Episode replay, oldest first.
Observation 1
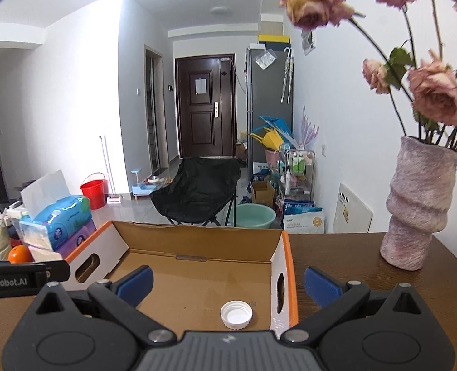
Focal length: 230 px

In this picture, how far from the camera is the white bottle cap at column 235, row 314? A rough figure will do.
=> 0.3 meters
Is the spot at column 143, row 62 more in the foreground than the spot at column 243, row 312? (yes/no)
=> no
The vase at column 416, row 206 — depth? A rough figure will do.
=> 0.3 meters
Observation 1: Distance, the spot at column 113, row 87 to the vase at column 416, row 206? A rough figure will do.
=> 2.8 meters
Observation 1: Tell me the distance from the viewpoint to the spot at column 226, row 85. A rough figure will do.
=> 4.2 meters
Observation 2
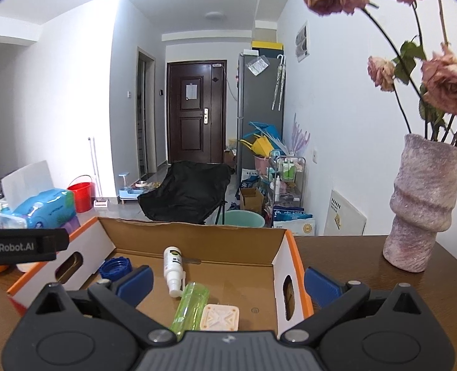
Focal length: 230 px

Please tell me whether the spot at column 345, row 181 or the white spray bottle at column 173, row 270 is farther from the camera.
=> the spot at column 345, row 181
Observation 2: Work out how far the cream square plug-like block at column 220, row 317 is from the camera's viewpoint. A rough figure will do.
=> 0.2 meters
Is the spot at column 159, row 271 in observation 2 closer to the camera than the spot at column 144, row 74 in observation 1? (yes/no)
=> yes
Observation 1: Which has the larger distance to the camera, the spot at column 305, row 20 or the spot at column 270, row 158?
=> the spot at column 270, row 158
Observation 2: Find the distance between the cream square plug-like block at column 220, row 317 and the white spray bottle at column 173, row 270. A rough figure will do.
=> 0.1 meters
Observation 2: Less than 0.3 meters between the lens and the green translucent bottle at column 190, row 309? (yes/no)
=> yes
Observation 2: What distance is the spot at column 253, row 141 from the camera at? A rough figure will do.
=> 2.6 meters
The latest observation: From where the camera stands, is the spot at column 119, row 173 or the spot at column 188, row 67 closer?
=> the spot at column 119, row 173
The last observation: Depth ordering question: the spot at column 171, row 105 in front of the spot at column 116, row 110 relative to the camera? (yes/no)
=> no
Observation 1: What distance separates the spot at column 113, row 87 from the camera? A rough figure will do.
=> 2.2 meters
